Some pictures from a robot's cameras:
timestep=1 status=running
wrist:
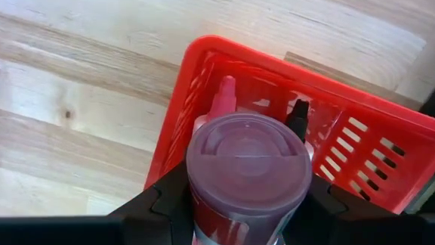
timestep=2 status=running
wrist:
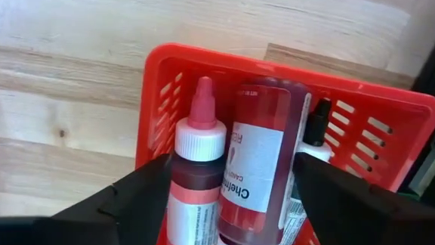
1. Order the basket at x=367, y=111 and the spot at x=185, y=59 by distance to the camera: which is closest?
spot at x=185, y=59
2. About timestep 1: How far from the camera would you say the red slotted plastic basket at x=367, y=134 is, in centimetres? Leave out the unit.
13.5
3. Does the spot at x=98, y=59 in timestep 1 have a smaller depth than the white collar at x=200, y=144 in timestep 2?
nope
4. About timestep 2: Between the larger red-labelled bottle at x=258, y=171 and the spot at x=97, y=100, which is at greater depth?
spot at x=97, y=100
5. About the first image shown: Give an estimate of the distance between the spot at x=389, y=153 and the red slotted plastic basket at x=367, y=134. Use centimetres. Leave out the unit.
1.7
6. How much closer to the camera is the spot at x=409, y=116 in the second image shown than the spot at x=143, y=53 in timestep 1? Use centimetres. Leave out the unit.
3.1
